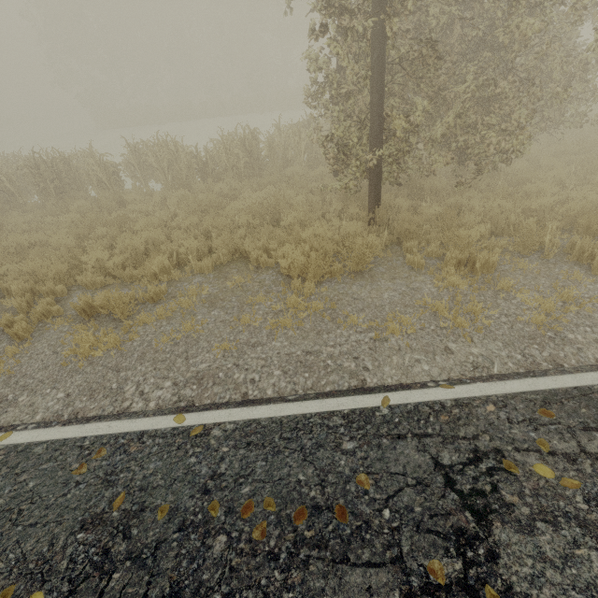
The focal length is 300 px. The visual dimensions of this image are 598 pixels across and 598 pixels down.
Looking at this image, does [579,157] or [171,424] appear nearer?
[171,424]

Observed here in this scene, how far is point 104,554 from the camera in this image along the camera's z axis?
2.48m

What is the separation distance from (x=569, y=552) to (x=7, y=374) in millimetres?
6921

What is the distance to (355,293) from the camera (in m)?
5.23

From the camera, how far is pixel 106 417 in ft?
12.1

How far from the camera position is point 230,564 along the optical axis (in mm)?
2336

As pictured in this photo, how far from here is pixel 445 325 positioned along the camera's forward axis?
14.3ft

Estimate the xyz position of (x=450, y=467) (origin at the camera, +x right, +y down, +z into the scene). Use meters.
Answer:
(1.39, 1.54, 2.73)

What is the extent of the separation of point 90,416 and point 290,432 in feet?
8.52

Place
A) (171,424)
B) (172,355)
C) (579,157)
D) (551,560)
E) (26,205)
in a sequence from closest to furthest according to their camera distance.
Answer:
(551,560) < (171,424) < (172,355) < (579,157) < (26,205)

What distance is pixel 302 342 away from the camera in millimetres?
4445

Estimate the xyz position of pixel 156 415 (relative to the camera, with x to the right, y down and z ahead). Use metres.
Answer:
(-1.70, 1.39, 3.57)

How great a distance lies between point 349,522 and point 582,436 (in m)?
2.35

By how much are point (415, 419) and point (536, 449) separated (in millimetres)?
1058

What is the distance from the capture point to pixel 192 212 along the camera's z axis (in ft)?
29.2

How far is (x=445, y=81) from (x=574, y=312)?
533 cm

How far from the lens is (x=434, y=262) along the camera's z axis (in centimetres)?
574

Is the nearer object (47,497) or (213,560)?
(213,560)

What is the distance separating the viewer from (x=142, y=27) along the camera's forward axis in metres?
31.3

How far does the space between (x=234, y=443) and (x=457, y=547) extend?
6.95ft

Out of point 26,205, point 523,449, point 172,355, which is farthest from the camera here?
point 26,205
